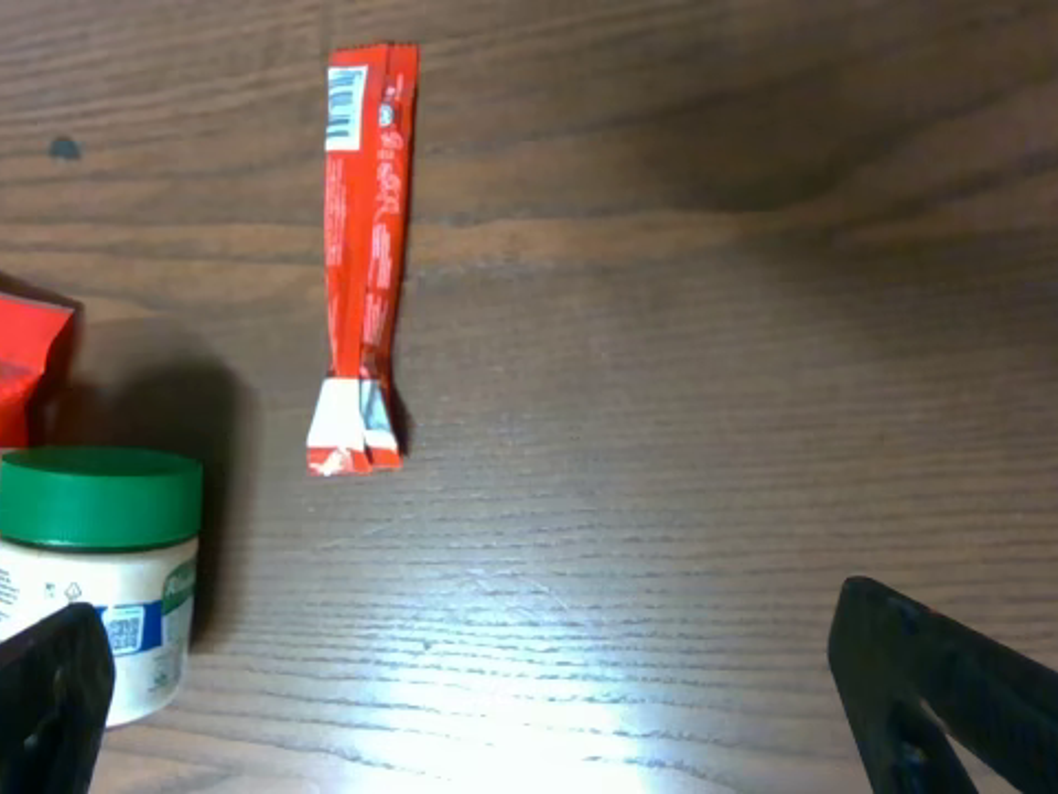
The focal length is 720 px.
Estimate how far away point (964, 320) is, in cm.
21.4
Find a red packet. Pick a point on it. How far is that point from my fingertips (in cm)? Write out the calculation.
Where the fingertips would meet: pixel (452, 656), depth ~ 9.5 cm
Red packet: pixel (355, 448), depth ~ 24.7 cm
Forward = object depth - fingertip depth = 24.7 - 9.5 = 15.2 cm
Right of the fingertips ~ -3.4 cm
Down from the fingertips ~ -1.6 cm
Total distance = sqrt(forward**2 + right**2 + down**2) = sqrt(15.2**2 + (-3.4)**2 + (-1.6)**2) = 15.7 cm
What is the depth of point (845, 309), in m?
0.22
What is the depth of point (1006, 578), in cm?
21.1
